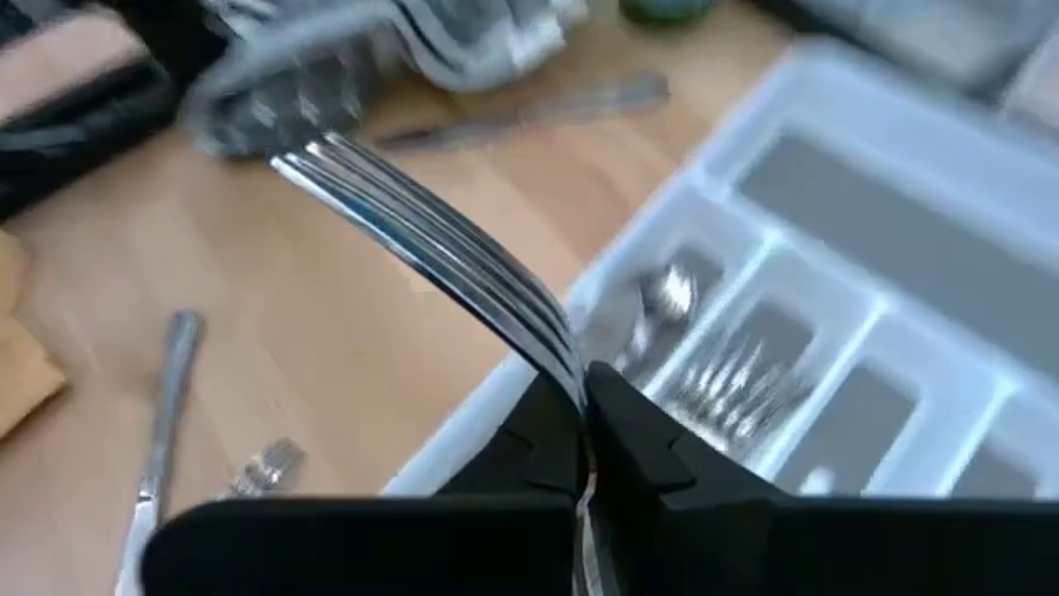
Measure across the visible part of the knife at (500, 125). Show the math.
Actual size ≈ 20.5 cm
Opposite edges: (398, 150), (668, 85)
Size in pixels = sqrt((668 - 398)^2 + (150 - 85)^2) = 278 px
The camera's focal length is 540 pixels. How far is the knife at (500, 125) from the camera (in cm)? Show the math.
Distance = focal length * actual size / size in pixels = 540 * 20.5 / 278 = 39.8 cm
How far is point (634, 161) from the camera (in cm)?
37.3
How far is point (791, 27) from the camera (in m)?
0.405
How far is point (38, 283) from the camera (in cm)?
37.3
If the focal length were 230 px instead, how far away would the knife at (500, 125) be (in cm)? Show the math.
Distance = focal length * actual size / size in pixels = 230 * 20.5 / 278 = 17.0 cm
